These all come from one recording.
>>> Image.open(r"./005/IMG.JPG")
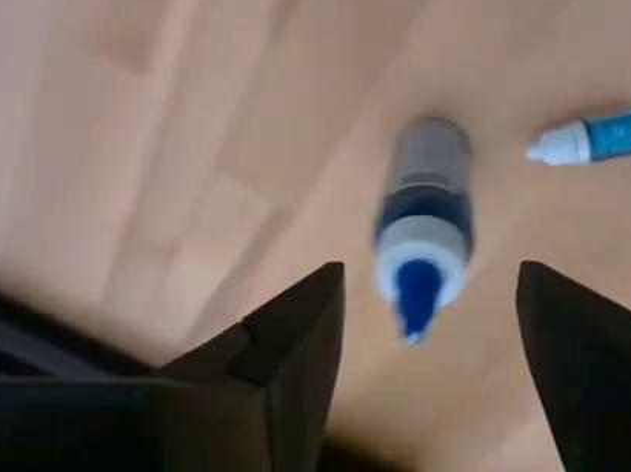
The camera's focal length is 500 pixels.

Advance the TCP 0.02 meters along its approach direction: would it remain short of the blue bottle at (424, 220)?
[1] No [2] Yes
2

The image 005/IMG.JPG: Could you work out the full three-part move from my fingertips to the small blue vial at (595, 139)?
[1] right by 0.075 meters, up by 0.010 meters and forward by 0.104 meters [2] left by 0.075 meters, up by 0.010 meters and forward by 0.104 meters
1

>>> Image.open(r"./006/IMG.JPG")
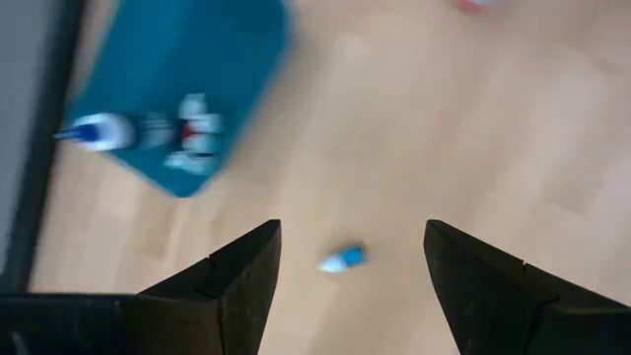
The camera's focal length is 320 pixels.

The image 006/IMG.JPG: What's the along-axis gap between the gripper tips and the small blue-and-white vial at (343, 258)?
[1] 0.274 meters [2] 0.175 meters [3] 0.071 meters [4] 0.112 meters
2

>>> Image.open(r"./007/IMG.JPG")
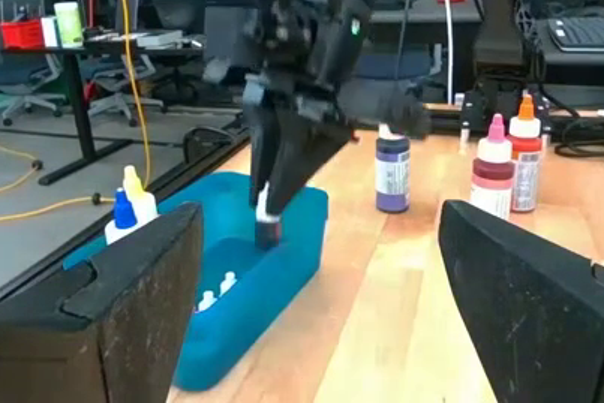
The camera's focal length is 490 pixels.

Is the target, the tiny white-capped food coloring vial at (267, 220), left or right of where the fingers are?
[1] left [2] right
1

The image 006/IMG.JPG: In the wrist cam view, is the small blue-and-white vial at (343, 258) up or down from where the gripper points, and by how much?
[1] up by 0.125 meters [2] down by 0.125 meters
2

